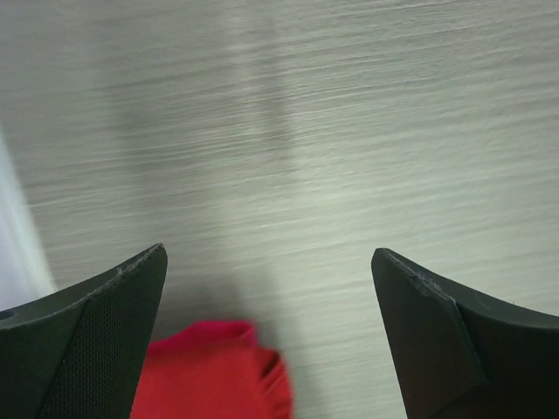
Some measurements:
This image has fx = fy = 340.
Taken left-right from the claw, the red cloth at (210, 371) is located 6.2 cm left.
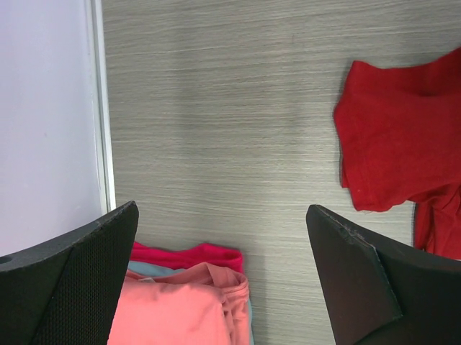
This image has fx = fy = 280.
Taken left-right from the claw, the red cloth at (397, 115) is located 19.8 cm right.
